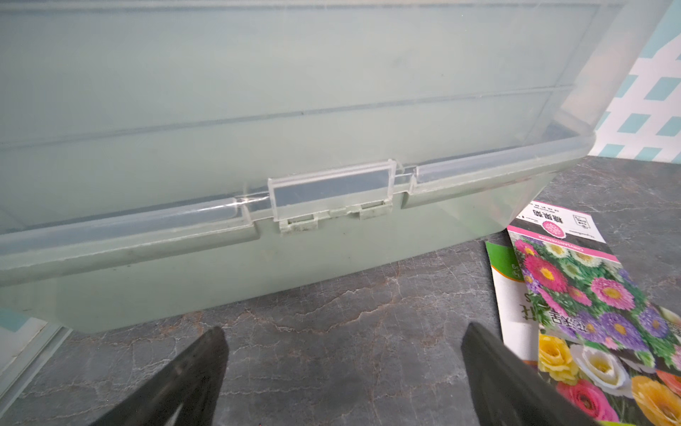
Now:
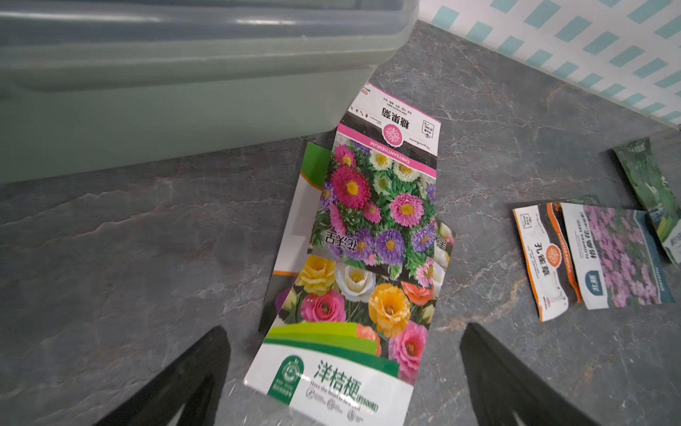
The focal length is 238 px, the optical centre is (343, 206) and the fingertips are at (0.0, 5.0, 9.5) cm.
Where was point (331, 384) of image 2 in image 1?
out of view
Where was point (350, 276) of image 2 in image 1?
[594, 365]
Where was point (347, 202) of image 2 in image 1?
[550, 286]
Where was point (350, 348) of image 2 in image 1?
out of view
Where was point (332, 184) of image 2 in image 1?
[528, 271]
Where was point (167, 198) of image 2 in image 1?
[397, 292]
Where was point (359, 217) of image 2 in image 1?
[569, 300]
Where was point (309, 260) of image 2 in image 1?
[541, 344]
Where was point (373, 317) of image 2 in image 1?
[652, 419]
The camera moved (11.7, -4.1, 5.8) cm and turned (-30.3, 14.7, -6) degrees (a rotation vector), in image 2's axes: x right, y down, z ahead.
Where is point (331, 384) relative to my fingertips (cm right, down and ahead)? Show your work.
In image 1: out of view, so can't triangulate
Depth ≈ 16.8 cm
Right of the camera ≈ -0.9 cm
Down from the camera ≈ 11.7 cm
Offset = (right, down, depth) − fingertips = (-0.9, 11.7, 16.8) − (0.0, 5.0, 9.5) = (-0.9, 6.7, 7.3) cm
Between the fingers? no
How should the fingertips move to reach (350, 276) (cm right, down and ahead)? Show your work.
In image 1: (594, 365)
Lens distortion: small
With the camera's turn undone = (594, 365) rotated by (30.3, -14.7, 6) degrees = (457, 222)
Parallax in x = 457 − 350 = 107 px
Pixels from centre = 457 − 343 = 114 px
Depth = (focal length × move right − pixels from centre × move ahead) / parallax = (238 × 11.7 − 114 × 5.8) / 107 = (2784.6 − 661.2) / 107 = 2123.4 / 107 = 19.8 cm
Right of the camera ≈ 0.6 cm
Down from the camera ≈ 5.4 cm
Offset = (right, down, depth) − fingertips = (0.6, 5.4, 19.8) − (0.0, 5.0, 9.5) = (0.6, 0.4, 10.3) cm
Between the fingers? no
